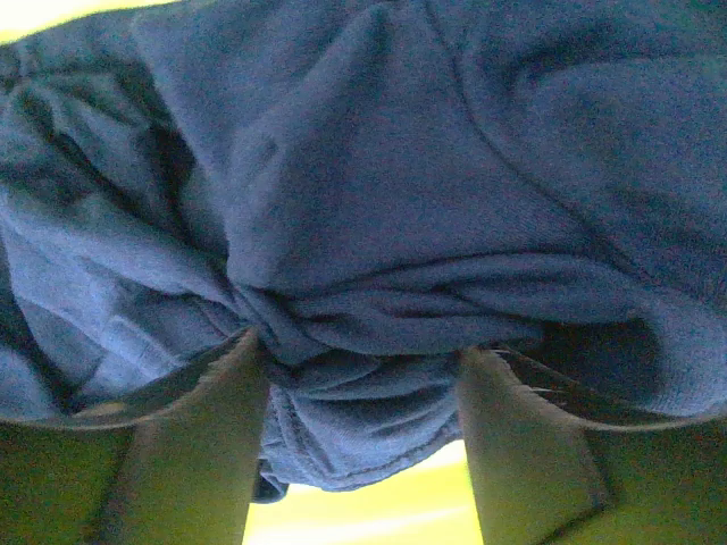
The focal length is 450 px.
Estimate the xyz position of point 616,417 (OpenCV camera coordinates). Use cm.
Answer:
(4.0, 2.4, 7.0)

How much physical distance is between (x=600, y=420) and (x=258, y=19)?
0.382 ft

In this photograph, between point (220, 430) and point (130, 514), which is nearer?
point (130, 514)

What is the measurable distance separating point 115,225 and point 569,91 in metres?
0.123

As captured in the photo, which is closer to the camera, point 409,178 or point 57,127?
point 409,178

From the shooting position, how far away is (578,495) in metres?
0.062

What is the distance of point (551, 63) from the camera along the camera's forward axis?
101 millimetres

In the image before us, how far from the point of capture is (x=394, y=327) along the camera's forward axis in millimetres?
113

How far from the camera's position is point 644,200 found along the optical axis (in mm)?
99

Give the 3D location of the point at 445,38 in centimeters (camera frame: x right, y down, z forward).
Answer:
(1.9, -5.4, 10.4)

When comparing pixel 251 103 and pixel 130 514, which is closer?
pixel 130 514

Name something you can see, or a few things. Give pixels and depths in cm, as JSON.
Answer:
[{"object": "navy t-shirt", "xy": [454, 170], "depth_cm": 10.7}]

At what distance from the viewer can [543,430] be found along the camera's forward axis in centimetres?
7.3

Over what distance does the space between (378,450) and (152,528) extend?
0.251 feet

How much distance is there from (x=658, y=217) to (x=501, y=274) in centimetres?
3.6

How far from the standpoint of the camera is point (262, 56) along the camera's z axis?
11.3 centimetres

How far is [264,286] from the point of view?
114 millimetres

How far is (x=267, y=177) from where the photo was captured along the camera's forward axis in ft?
0.358
